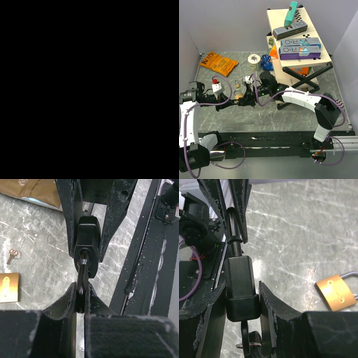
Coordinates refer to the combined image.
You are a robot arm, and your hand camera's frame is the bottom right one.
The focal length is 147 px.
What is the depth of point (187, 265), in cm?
41.7
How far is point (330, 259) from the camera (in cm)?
33.8
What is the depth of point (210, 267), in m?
0.39
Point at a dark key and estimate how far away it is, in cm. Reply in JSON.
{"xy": [245, 339], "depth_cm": 11.2}
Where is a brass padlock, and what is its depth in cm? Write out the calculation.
Position in the image: (335, 292)
Endpoints: (338, 274), (349, 305)
Size in pixels = √((349 − 338)² + (305 − 274)²) = 33 px
Actual size ≈ 6.4 cm
Depth = focal length × actual size / size in pixels = 147 × 6.4 / 33 = 28.5 cm
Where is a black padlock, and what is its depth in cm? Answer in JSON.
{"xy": [240, 283], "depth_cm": 11.1}
